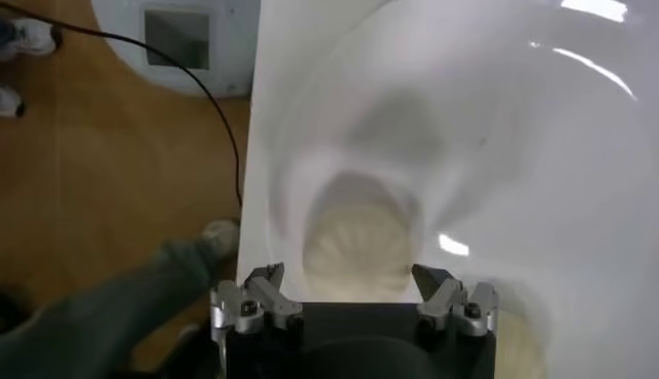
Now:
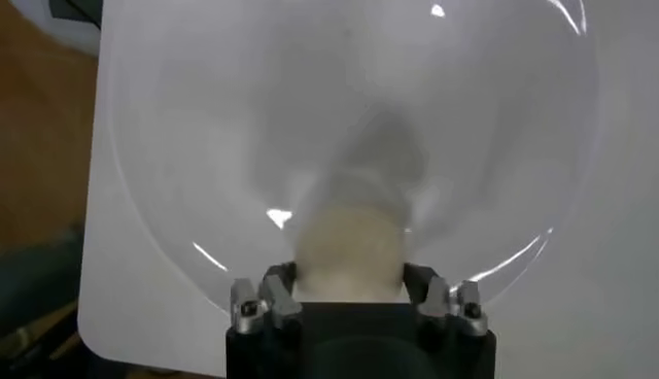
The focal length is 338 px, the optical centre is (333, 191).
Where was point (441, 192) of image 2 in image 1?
[579, 289]
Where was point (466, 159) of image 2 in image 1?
[609, 258]
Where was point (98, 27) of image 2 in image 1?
[186, 69]
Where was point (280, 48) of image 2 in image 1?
[418, 155]
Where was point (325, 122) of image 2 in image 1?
[460, 221]
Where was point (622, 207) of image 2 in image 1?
out of view
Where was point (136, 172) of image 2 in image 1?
[288, 272]
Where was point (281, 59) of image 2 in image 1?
[418, 164]
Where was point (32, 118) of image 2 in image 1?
[126, 147]
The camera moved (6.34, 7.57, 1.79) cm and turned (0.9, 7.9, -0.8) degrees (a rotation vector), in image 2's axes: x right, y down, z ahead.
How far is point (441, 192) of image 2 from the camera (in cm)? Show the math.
Same point in image 1: (579, 289)
Lens distortion: small
Corrected for the turn = (579, 289) rotated by (-0.9, -7.9, 0.8) degrees = (513, 289)
Parallax in y = 289 - 192 = 97 px
Pixels from centre = 289 - 191 = 98 px
Depth = (focal length * move down - pixels from centre * move ahead) / parallax = (338 * 7.57 - 98 * 1.79) / 97 = (2558.66 - 175.42) / 97 = 2383.24 / 97 = 24.6 cm
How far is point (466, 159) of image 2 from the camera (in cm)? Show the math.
Same point in image 1: (609, 258)
Lens distortion: small
Corrected for the turn = (609, 258) rotated by (-0.9, -7.9, 0.8) degrees = (539, 260)
Parallax in y = 260 - 159 = 101 px
Pixels from centre = 260 - 191 = 69 px
Depth = (focal length * move down - pixels from centre * move ahead) / parallax = (338 * 7.57 - 69 * 1.79) / 101 = (2558.66 - 123.51) / 101 = 2435.15 / 101 = 24.1 cm
